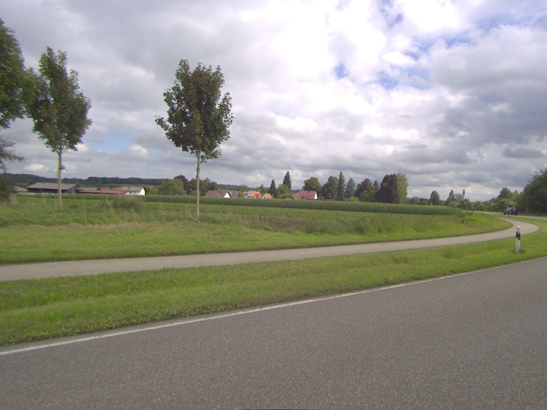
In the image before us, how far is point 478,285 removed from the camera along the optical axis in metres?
6.76

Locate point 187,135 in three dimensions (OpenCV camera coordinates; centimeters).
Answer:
(-387, -303, 1534)

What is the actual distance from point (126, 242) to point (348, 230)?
11.5 meters

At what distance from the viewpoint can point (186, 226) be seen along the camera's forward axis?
560 inches

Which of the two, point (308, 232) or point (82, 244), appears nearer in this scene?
point (82, 244)

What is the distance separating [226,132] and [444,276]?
11706mm

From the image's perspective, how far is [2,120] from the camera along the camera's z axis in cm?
1216

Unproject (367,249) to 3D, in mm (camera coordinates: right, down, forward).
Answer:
(3399, 1560, 12074)

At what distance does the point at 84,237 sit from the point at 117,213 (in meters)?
3.86

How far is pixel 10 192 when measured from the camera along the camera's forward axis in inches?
680

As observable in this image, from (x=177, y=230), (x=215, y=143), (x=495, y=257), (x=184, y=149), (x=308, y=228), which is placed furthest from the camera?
(x=308, y=228)

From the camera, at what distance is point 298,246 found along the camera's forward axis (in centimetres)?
1323

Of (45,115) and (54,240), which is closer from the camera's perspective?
(54,240)

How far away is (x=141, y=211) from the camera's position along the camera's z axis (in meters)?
16.2

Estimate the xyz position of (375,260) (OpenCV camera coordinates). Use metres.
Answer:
(3.11, 1.61, 10.18)

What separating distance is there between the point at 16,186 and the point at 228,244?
16745 mm

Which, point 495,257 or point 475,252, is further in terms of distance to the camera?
point 475,252

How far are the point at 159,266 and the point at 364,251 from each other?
674 centimetres

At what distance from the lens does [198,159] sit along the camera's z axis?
15.7 metres

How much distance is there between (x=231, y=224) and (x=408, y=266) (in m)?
8.80

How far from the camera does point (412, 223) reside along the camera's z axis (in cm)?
2292

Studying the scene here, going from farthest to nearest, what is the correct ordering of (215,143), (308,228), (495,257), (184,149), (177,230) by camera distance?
1. (308,228)
2. (215,143)
3. (184,149)
4. (177,230)
5. (495,257)

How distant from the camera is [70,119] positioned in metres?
16.9
